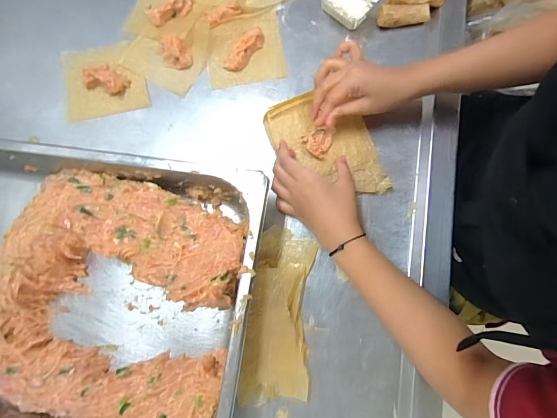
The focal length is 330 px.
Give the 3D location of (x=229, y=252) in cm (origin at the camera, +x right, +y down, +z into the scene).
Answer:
(-5.5, 5.0, 38.9)

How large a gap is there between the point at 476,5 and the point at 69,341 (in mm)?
814

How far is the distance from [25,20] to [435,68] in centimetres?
61.3

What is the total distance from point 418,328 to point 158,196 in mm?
331

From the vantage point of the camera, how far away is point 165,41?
0.495 m

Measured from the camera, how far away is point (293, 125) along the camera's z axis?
1.497 ft

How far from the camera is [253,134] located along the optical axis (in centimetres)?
46.7

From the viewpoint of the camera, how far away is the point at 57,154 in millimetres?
414

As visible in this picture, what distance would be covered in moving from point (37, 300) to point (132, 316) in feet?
0.364

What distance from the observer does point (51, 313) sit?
1.415 feet

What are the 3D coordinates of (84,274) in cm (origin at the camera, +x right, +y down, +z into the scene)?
(-24.5, 8.3, 44.1)

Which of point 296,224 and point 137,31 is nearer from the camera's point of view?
point 296,224

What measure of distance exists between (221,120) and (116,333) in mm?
309

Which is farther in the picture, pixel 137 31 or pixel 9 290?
pixel 137 31

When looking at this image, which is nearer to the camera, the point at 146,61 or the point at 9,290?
the point at 9,290

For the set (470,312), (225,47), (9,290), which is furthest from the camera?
(225,47)

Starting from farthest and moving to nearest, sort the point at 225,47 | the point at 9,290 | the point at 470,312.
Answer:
the point at 225,47
the point at 470,312
the point at 9,290

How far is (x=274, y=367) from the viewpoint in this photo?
380 millimetres

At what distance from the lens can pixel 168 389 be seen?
0.368 metres

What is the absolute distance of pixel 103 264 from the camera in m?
0.443

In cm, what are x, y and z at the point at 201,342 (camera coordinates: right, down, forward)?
(-9.3, 16.4, 41.2)

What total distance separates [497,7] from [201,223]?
60.4 cm

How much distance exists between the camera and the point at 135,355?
0.415 metres
